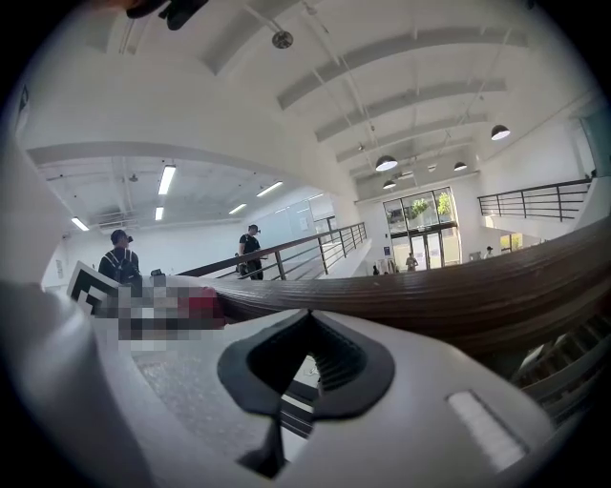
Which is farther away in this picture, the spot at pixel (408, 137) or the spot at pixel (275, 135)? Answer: Of the spot at pixel (408, 137) and the spot at pixel (275, 135), the more remote from the camera is the spot at pixel (408, 137).
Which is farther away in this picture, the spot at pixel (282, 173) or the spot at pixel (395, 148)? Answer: Of the spot at pixel (282, 173) and the spot at pixel (395, 148), the more remote from the camera is the spot at pixel (395, 148).
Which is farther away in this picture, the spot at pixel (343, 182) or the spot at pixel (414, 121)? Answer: Of the spot at pixel (343, 182) and the spot at pixel (414, 121), the more remote from the camera is the spot at pixel (343, 182).
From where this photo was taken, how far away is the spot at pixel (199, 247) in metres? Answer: The spot at pixel (199, 247) appears at a camera distance of 5.12 metres.
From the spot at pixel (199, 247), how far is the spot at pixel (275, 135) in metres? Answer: The 3D distance between the spot at pixel (199, 247) and the spot at pixel (275, 135) comes to 5.45 metres.
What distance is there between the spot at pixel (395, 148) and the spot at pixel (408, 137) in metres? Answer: Straight-line distance, the spot at pixel (395, 148) to the spot at pixel (408, 137): 0.99 metres.
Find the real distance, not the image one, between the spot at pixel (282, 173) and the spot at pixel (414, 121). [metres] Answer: The actual distance between the spot at pixel (282, 173) and the spot at pixel (414, 121) is close to 4.17 metres.
